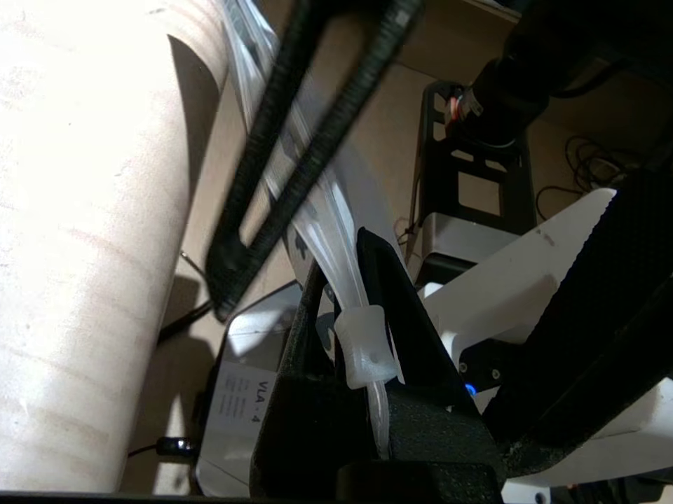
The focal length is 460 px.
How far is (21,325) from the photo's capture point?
0.177 m

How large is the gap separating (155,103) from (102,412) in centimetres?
15.4

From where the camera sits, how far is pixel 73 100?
220 millimetres

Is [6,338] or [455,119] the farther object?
[455,119]

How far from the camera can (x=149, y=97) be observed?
0.770ft

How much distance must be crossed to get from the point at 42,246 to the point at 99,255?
0.023m

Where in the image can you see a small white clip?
[364, 346]

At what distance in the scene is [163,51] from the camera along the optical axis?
247 mm

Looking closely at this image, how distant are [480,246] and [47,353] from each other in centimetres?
43.9

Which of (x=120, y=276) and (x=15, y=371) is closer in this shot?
(x=15, y=371)

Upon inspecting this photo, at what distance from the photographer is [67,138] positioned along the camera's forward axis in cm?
21.2

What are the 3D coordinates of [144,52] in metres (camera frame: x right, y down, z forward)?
(-0.103, -0.108, 0.242)

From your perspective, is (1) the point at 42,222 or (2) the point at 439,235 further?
(2) the point at 439,235

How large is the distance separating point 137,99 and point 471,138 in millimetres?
438

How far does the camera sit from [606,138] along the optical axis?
1.643m

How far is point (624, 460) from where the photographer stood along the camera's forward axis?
313mm

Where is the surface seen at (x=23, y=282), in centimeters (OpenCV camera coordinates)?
(-13.0, 1.3, 18.2)

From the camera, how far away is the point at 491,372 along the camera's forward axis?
17.61 inches
